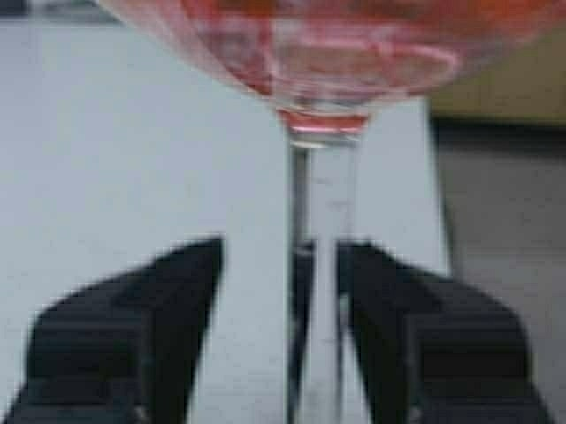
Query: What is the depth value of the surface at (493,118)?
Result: Around 3.08 meters
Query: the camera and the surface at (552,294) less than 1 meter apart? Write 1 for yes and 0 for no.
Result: 0
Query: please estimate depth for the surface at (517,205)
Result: Around 2.26 meters
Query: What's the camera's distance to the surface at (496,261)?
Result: Around 1.89 meters
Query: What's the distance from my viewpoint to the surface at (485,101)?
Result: Around 3.00 meters
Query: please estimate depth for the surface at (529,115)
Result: Around 3.00 meters
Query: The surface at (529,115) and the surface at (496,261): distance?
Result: Around 1.43 meters
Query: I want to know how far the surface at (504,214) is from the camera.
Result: Around 2.20 meters
